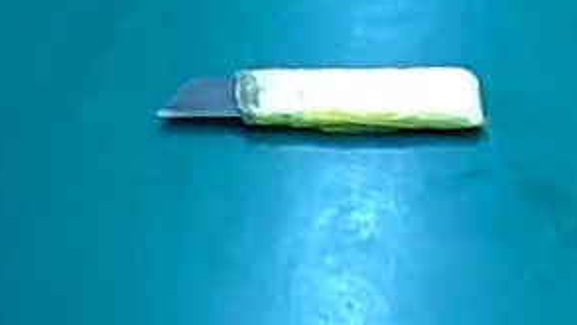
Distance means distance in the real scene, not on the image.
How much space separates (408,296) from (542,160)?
7.1cm

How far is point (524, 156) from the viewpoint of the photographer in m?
0.401

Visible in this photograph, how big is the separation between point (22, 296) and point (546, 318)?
0.160 meters

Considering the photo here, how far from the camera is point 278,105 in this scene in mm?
405

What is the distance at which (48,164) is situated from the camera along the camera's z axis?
41.0cm

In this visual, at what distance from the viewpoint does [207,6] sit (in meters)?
0.450

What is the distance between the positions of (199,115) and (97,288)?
0.225 ft

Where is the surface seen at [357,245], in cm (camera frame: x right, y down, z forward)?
(2.2, 2.6, 37.9)

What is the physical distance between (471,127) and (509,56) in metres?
0.043

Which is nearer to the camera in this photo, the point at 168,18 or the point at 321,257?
the point at 321,257

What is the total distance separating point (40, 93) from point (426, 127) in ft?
0.443

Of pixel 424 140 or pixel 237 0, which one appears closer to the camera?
pixel 424 140

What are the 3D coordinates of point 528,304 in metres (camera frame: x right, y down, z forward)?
(0.072, 0.042, 0.364)

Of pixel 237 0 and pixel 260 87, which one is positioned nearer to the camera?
pixel 260 87

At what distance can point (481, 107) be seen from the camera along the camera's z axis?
404mm

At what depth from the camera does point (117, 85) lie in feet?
1.404

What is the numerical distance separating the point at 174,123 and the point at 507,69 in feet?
0.390

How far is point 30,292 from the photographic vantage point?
0.382 meters

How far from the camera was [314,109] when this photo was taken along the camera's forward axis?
0.404 metres

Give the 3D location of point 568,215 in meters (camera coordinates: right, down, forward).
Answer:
(0.089, 0.017, 0.385)

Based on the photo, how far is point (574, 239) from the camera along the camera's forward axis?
37.9cm
